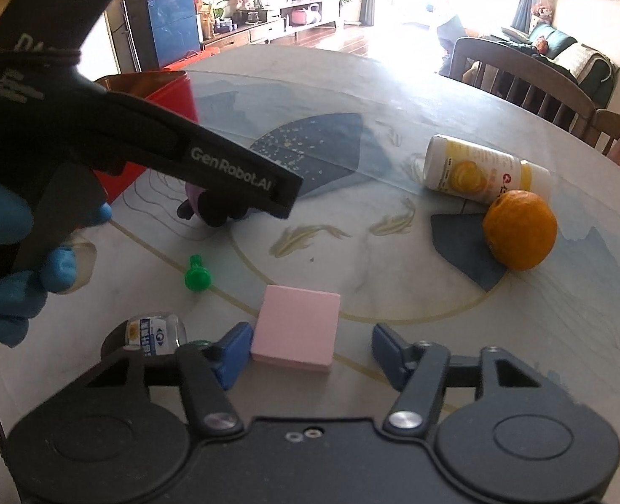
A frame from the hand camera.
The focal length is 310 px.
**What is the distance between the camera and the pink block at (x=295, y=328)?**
Approximately 6.1 in

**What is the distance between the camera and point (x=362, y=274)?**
Approximately 7.5 in

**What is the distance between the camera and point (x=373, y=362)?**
Approximately 6.1 in

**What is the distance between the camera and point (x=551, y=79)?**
Approximately 22.2 in

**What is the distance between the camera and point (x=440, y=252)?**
Approximately 7.9 in

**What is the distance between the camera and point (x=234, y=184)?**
Approximately 4.3 in

